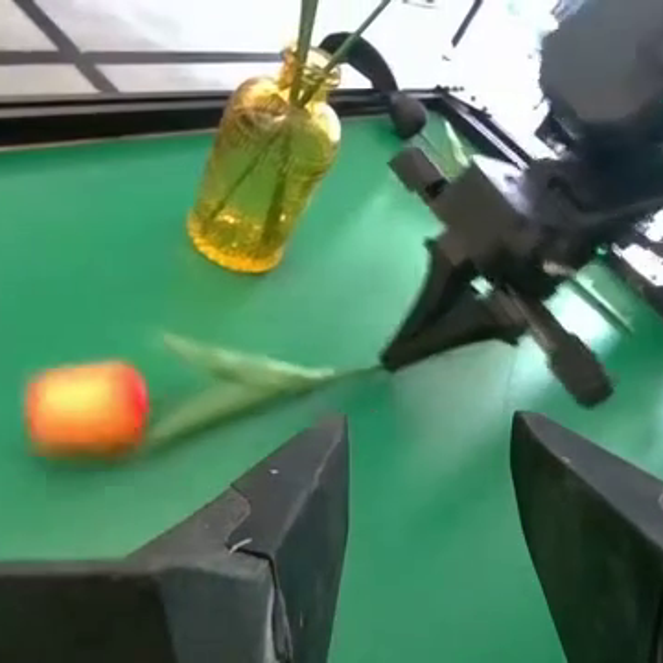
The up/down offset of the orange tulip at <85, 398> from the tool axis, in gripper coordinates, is 1.9 inches down.
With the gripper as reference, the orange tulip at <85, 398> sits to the left.
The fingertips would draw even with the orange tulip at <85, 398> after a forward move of 4.6 inches.
